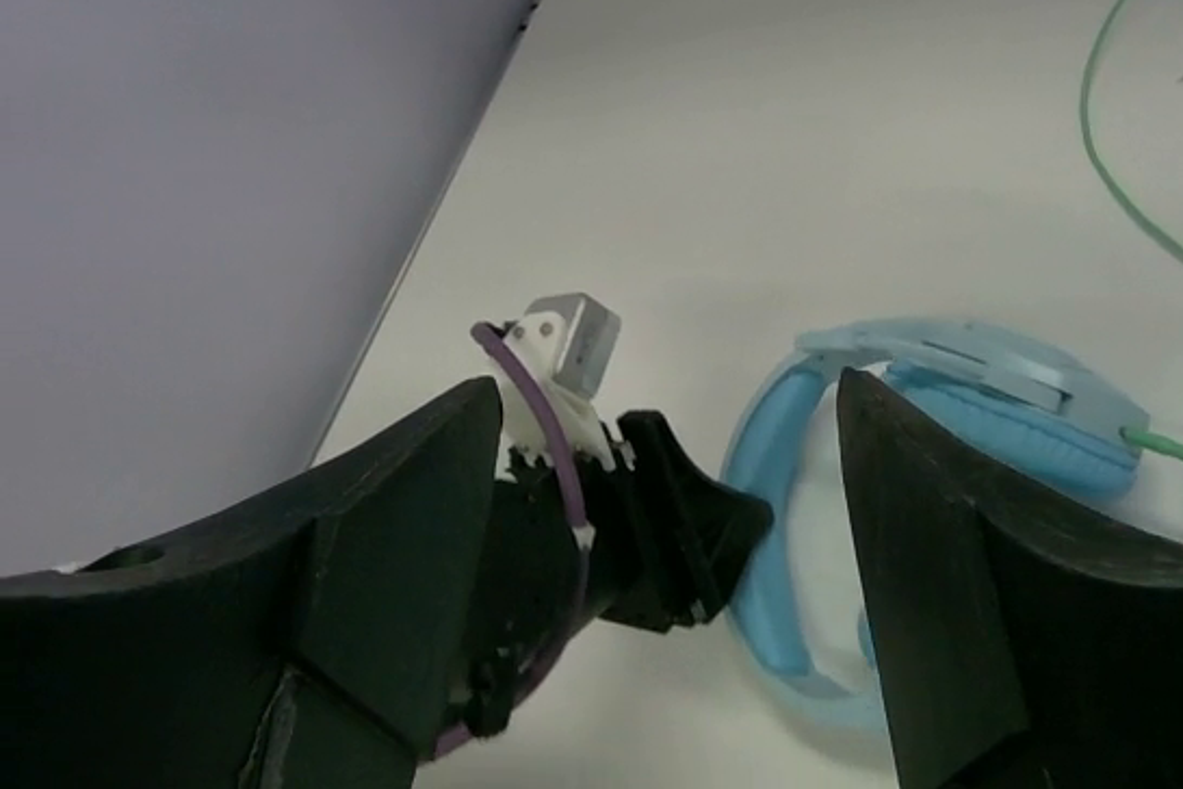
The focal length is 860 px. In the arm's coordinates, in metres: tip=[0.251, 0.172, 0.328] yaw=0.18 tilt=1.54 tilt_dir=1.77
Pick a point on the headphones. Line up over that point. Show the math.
Headphones: at (976, 382)
Where the gripper would land: (1098, 703)
Error right in the picture ≈ 0.002 m
Error up in the picture ≈ 0.108 m
Picture right, in the arm's axes = (cos(yaw), sin(yaw)) = (cos(0.18), sin(0.18)) = (0.984, 0.179)
Picture up, in the arm's axes = (-sin(yaw), cos(yaw)) = (-0.179, 0.984)
Move = error right × picture right + error up × picture up = 0.002 × (0.984, 0.179) + 0.108 × (-0.179, 0.984) = (-0.017, 0.107) m
Target = tip + move = (0.251, 0.172) + (-0.017, 0.107) = (0.234, 0.279) m
Length of the move = √((-0.017)² + 0.107²) = 0.108 m
Lined up before moving (within 0.02 m)? 0.108 ≥ 0.02, so no
